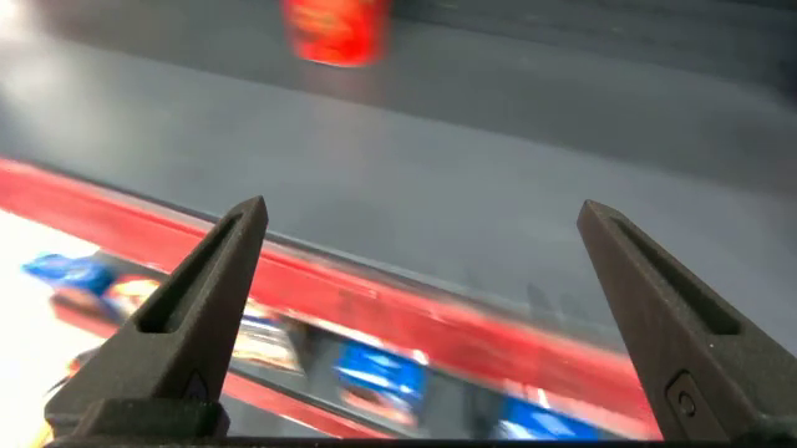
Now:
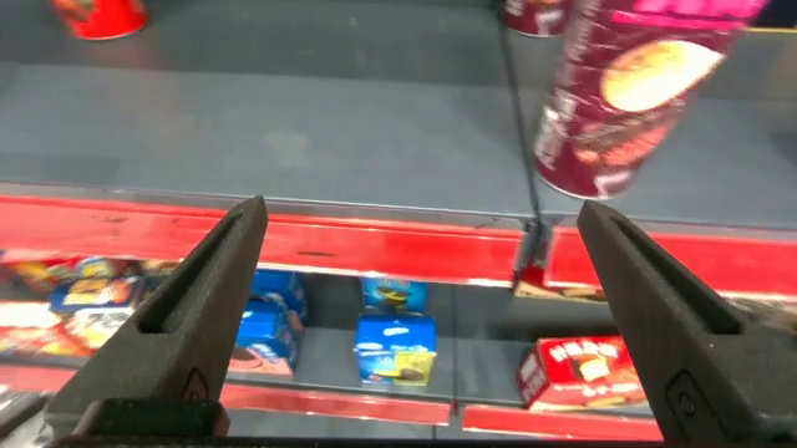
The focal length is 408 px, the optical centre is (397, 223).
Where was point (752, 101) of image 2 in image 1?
out of view
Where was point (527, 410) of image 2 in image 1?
out of view
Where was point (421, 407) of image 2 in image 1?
out of view
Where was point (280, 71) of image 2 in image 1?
[478, 125]
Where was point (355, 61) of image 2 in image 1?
[560, 125]
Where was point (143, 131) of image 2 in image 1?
[340, 177]
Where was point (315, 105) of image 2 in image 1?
[524, 177]
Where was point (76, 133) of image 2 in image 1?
[272, 168]
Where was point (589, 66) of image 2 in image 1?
out of view
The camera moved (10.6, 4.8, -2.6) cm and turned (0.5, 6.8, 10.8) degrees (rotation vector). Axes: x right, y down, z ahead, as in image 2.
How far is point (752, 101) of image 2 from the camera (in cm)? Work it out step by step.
In image 1: out of view, so can't triangulate
Estimated depth ≈ 29.9 cm
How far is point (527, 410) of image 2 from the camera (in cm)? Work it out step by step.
In image 1: out of view, so can't triangulate
Estimated depth ≈ 53.5 cm
